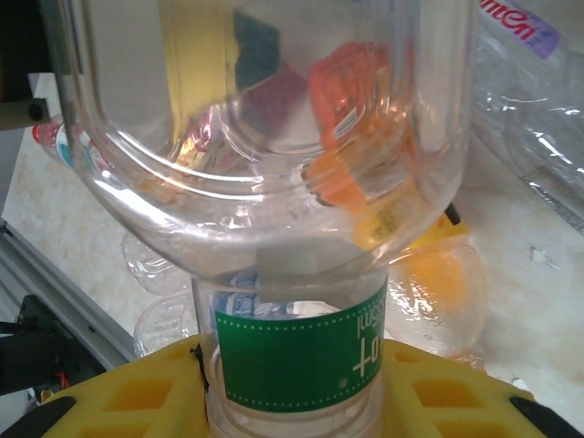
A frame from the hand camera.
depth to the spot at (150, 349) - 261 millimeters
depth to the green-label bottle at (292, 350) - 61 millimeters
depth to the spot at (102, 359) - 396 millimeters
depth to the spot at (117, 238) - 397 millimeters
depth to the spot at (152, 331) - 263 millimeters
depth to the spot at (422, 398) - 68 millimeters
